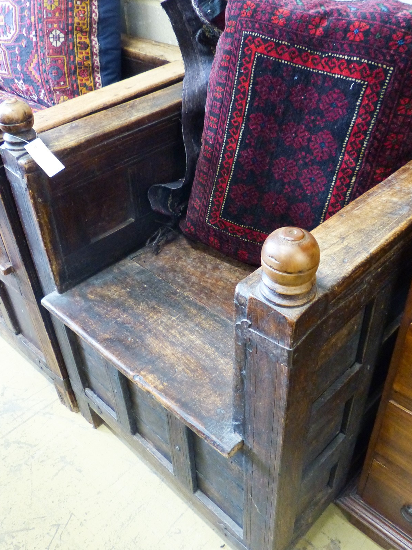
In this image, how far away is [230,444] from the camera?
31.7 inches

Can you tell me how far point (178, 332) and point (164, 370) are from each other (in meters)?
0.10

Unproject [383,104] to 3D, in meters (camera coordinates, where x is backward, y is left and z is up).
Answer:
(-0.85, -0.29, 0.28)

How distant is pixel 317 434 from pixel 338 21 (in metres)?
0.70

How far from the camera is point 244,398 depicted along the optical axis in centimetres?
76

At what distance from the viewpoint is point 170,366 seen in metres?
0.95

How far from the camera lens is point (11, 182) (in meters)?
1.03

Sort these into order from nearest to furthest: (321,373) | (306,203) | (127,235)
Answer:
(321,373) → (306,203) → (127,235)

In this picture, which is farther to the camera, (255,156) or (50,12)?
(50,12)

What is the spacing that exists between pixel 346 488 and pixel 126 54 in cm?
132

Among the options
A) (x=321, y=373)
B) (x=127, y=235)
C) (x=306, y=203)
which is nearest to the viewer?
(x=321, y=373)

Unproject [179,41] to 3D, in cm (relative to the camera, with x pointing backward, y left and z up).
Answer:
(-112, 6, 50)

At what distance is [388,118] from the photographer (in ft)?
2.80

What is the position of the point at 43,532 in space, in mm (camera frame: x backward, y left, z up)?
(-1197, 380, -601)

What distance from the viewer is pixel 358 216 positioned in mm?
775

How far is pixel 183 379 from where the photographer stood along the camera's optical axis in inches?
36.2

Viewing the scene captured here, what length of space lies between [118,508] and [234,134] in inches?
35.8

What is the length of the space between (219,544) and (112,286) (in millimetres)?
631

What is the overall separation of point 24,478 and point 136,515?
1.03 ft

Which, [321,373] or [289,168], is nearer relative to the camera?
[321,373]

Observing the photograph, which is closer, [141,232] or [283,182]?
[283,182]

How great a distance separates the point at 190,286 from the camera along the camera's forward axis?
111 centimetres

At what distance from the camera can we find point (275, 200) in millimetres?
1013
